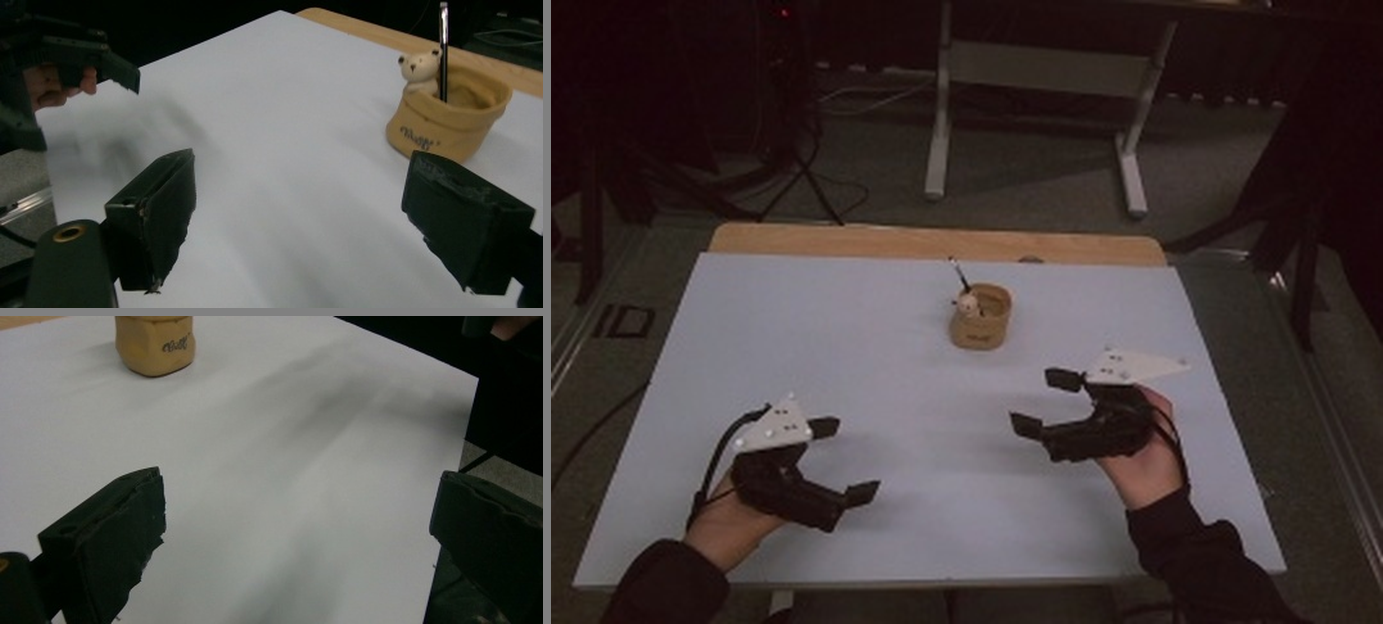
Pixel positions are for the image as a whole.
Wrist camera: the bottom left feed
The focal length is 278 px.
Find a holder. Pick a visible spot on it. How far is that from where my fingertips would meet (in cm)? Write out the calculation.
Where the fingertips would meet: at (296, 485), depth ≈ 11.2 cm
Holder: at (153, 342), depth ≈ 27.5 cm
Ahead = object depth - fingertip depth = 27.5 - 11.2 = 16.3 cm
Right of the fingertips ≈ -12.6 cm
Down from the fingertips ≈ -13.4 cm
Total distance = √(ahead² + right² + down²) = √(16.3² + (-12.6)² + (-13.4)²) = 24.6 cm
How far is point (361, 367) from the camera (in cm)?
40.6
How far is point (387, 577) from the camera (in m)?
0.19
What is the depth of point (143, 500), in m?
0.08
